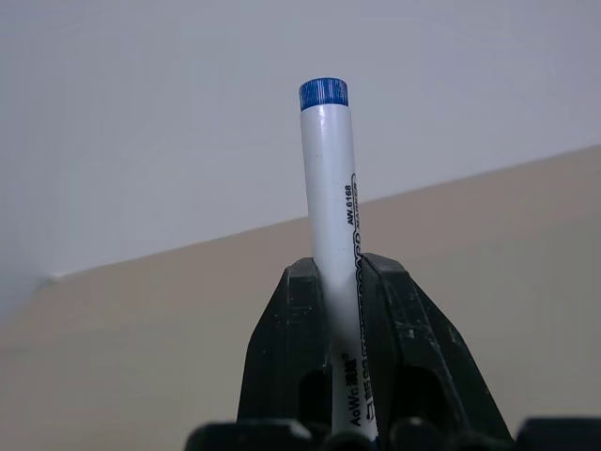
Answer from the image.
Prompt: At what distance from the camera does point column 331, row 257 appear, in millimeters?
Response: 91 mm

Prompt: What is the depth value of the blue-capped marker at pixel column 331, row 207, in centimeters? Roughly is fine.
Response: 9 cm

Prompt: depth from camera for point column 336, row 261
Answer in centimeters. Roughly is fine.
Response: 9 cm

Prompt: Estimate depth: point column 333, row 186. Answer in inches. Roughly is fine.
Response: 4 in

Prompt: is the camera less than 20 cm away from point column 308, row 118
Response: yes

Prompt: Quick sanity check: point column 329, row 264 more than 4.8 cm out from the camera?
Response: yes

